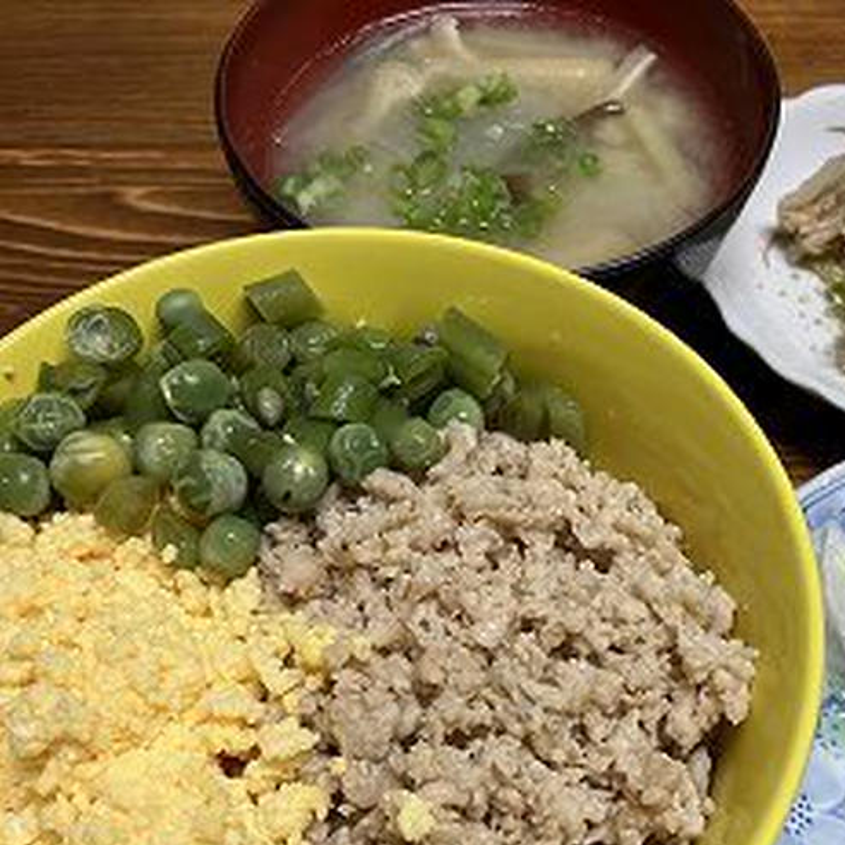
more distant: the clear soup broth or the green bean at x=472, y=353 - The clear soup broth.
the point at x=823, y=96 vs the point at x=191, y=825 closest - The point at x=191, y=825.
camera range to the green pea at x=86, y=467 - 0.442 metres.
sensor-to-minced meat soboro distance - 0.420 metres.
Distance (the clear soup broth at x=503, y=139, the green bean at x=472, y=353) - 0.137 metres.
line length the point at x=650, y=551 to the green pea at x=86, y=467 - 0.100 metres.
